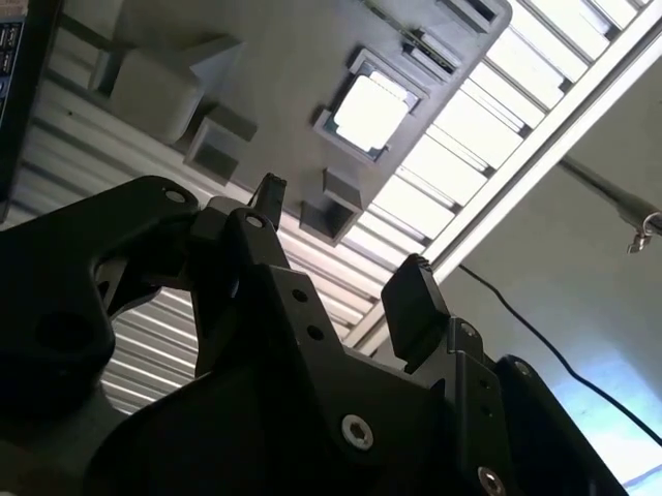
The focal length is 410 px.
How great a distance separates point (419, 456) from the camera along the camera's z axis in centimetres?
7.2

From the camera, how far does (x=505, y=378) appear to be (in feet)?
0.36

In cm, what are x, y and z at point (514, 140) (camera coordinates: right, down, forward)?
(14.5, -8.4, 31.9)

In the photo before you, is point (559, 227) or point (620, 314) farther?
point (620, 314)

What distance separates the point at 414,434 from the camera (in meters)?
0.07

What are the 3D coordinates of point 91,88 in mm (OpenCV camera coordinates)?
(-148, -99, 251)

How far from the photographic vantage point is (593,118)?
0.31 meters

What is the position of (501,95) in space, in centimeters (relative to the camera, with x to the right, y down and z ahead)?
(12.7, -11.3, 30.2)

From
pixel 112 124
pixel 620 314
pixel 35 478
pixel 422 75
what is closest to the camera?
pixel 35 478

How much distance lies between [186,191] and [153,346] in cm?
37.7

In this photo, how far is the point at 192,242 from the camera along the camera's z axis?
99 millimetres

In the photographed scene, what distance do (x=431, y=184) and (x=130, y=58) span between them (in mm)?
245

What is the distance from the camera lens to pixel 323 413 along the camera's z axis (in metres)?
0.06

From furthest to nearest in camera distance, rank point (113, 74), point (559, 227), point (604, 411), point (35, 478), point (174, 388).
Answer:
point (604, 411)
point (559, 227)
point (174, 388)
point (113, 74)
point (35, 478)

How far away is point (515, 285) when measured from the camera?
4.690 ft

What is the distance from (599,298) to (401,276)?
64.21 inches

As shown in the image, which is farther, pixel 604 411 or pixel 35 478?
pixel 604 411

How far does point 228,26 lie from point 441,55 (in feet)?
0.46

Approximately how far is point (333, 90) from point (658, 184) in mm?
1378

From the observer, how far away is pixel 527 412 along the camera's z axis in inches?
3.94

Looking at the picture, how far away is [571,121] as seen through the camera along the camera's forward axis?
0.31 m

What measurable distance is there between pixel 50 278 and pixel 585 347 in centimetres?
190.8

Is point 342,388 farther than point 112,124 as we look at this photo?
No
